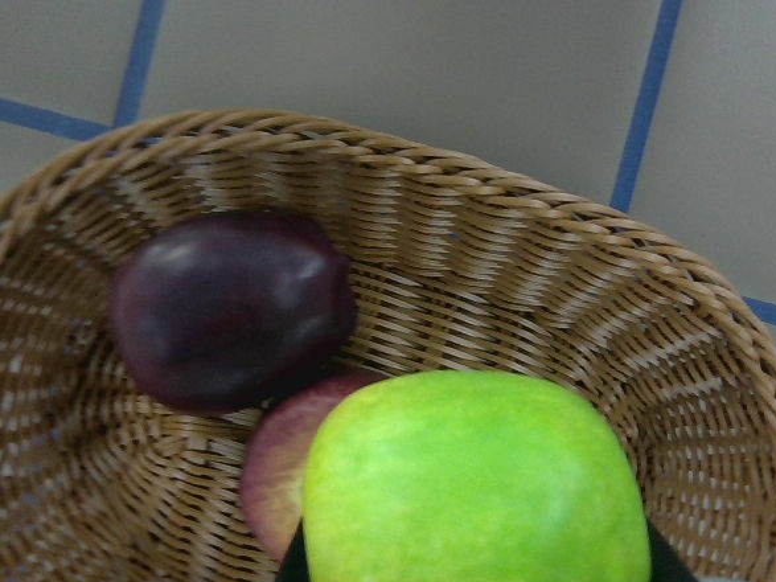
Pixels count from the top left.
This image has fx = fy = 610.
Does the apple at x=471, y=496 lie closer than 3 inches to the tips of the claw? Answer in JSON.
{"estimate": true}
